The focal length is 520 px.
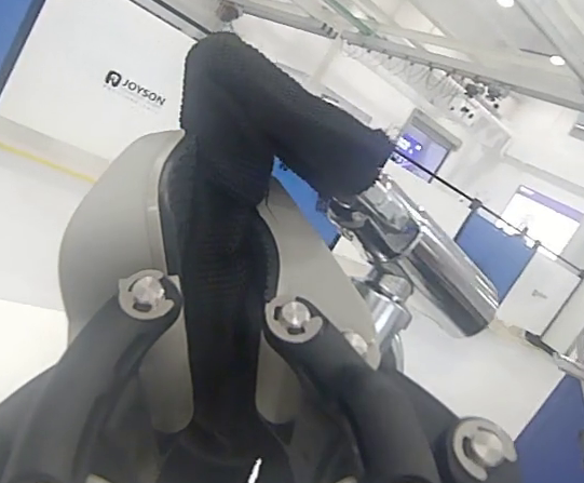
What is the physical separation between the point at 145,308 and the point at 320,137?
0.175ft

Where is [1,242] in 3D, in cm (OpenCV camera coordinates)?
(-113.3, 1.2, 190.5)

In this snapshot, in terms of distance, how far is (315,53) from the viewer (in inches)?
241.01

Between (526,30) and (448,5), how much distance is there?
0.89 m

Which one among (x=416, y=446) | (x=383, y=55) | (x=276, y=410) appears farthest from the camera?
(x=383, y=55)

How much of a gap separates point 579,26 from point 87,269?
19.161ft

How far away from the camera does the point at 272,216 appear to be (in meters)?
0.12

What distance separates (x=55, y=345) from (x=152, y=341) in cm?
52.4

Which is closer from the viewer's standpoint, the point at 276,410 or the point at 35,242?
the point at 276,410

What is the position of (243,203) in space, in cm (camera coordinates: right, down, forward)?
(-1.1, -0.9, 11.8)

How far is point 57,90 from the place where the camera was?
2766 millimetres

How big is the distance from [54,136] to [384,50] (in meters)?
4.46

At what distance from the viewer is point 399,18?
243.60 inches

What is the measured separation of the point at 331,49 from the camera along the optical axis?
6.14m

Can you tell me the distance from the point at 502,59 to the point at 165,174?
6.50 meters

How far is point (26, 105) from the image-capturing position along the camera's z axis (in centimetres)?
274.4

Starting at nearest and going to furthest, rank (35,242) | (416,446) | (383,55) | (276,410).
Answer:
1. (416,446)
2. (276,410)
3. (35,242)
4. (383,55)

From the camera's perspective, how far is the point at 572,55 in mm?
5123

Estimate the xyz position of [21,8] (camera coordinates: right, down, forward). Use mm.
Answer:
(-1438, -1238, 2484)

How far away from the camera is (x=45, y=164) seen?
2.90 metres

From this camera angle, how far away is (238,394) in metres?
0.12

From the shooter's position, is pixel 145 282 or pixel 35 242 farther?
pixel 35 242

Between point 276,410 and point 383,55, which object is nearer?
point 276,410
